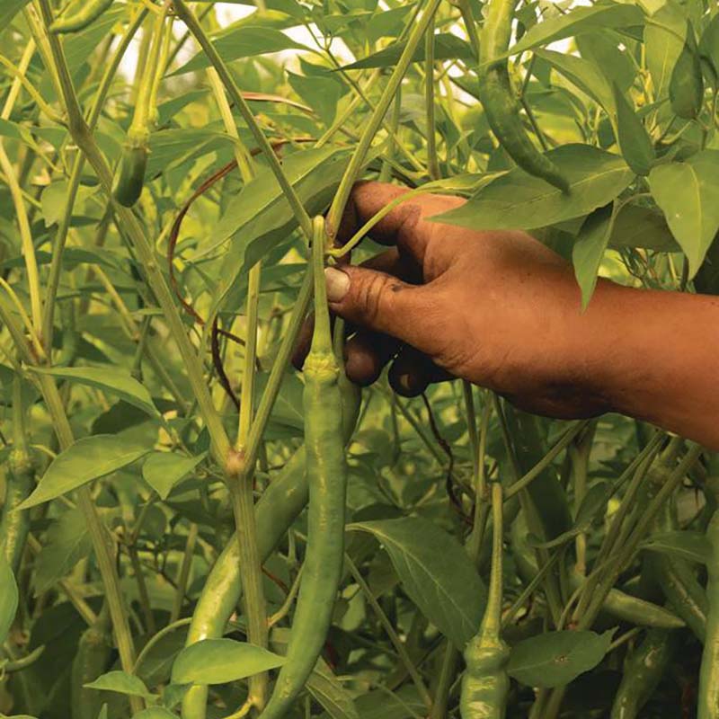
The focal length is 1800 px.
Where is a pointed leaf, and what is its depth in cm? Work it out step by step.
Position in the image: (543, 197)
Opposite edges: (431, 220), (627, 168)
Span in the image = sqrt((627 - 431)**2 + (220 - 168)**2) = 203 px
Actual span ~ 9.0 cm
Depth = focal length * actual span / span in the image = 1800 * 9.0 / 203 = 79.8 cm
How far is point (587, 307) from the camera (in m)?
0.868
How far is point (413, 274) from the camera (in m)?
0.982
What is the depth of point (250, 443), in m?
0.868
